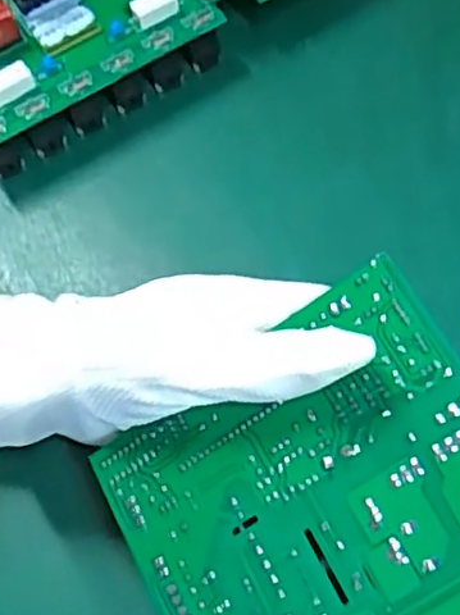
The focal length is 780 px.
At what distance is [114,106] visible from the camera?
40.4 centimetres

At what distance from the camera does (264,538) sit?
9.61 inches

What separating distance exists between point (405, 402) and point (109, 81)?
0.230 metres

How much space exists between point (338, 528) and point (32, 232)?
0.236 m

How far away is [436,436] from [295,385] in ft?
0.149

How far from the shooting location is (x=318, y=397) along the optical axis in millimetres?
248

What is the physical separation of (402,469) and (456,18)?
0.946 feet

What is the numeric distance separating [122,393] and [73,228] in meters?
0.169

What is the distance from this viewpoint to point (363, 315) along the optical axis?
0.250 m

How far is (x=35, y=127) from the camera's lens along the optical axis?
383 millimetres

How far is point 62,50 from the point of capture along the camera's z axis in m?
0.389

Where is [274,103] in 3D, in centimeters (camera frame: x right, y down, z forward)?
(2.4, -10.4, 41.0)

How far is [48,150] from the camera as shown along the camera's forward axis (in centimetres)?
39.9

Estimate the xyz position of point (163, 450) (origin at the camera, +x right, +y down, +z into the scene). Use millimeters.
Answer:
(-23, 50, 267)

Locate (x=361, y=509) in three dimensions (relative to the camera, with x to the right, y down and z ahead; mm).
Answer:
(41, 62, 233)

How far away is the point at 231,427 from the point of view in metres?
0.258

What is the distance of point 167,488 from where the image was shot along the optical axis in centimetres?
26.2

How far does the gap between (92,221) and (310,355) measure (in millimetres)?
199

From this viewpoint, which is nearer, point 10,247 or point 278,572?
point 278,572

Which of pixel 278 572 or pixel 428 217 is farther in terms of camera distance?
pixel 428 217
